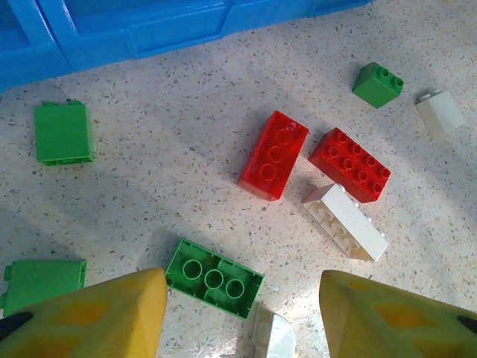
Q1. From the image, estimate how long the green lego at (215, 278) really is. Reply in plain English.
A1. The span of the green lego at (215, 278) along its longest direction is 0.063 m.

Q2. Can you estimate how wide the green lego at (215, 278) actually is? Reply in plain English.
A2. The real width of the green lego at (215, 278) is roughly 0.030 m.

